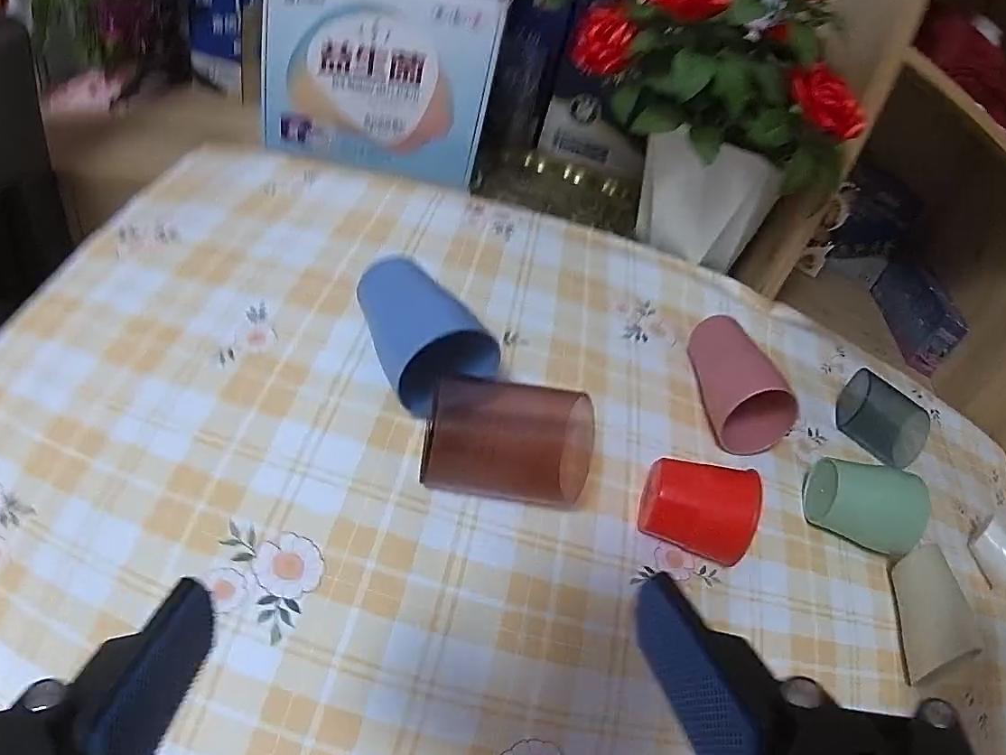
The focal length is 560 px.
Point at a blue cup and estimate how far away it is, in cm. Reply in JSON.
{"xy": [421, 343], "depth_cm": 32.0}
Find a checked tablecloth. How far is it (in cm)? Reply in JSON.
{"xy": [154, 400], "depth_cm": 34.7}
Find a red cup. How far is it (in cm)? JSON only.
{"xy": [699, 511], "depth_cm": 30.0}
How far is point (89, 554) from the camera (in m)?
0.275
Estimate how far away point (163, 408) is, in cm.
34.4
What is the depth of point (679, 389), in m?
0.431
